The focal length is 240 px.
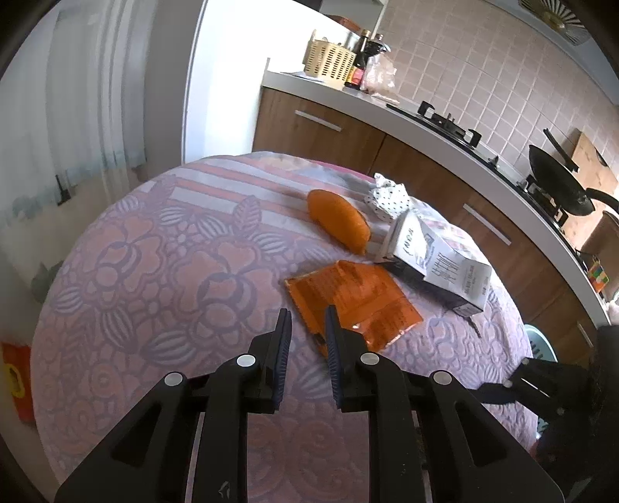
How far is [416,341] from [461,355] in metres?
0.06

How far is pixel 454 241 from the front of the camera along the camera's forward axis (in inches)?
12.43

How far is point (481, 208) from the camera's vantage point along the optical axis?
0.41m

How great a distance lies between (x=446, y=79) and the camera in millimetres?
662

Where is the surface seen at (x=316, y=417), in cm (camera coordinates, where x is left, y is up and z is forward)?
(-0.4, -10.1, 12.4)

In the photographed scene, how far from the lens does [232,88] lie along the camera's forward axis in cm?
48.7

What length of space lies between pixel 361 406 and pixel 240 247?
0.16 metres

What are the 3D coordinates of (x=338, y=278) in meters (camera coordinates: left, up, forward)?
(-0.022, -0.018, 0.185)

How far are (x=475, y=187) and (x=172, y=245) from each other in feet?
1.70

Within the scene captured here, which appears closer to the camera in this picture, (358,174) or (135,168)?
(358,174)

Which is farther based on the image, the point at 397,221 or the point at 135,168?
the point at 135,168

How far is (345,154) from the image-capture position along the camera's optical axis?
1.796 ft

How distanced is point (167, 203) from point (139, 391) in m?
0.17

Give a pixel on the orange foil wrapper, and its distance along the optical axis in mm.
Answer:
[352,300], 178 mm

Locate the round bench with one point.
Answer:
(155, 271)

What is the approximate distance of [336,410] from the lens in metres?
0.13

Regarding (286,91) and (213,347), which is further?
(286,91)

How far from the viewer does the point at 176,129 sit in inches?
18.84

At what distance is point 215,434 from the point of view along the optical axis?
0.04 m
